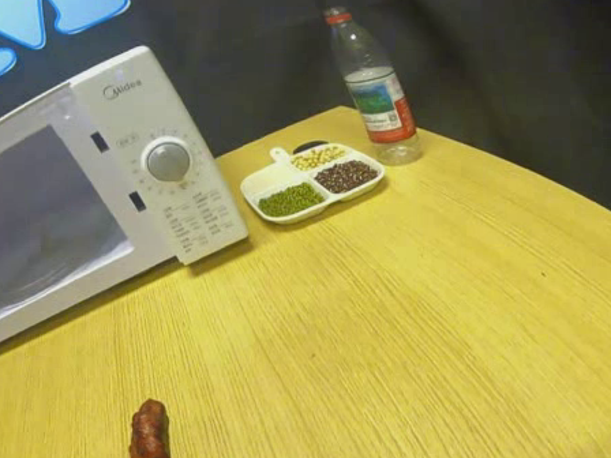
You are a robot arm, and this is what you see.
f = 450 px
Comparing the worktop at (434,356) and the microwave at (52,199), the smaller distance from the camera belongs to the worktop.
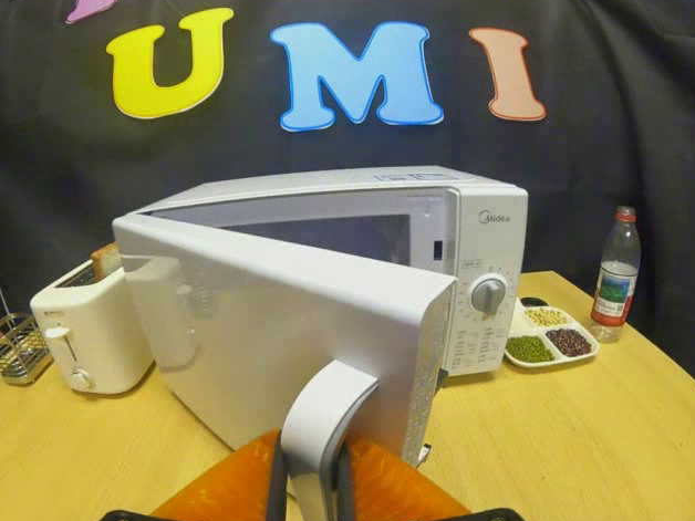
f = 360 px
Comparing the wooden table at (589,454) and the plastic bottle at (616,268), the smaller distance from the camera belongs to the wooden table.
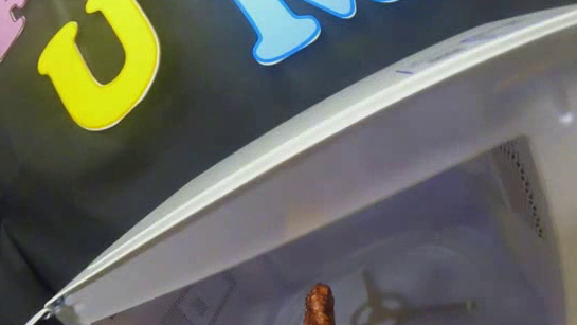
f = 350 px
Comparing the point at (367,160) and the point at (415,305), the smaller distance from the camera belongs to the point at (367,160).
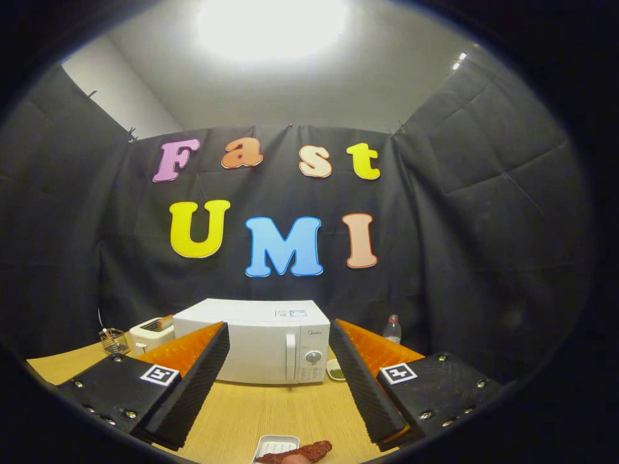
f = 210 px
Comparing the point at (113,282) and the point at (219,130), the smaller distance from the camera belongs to the point at (113,282).
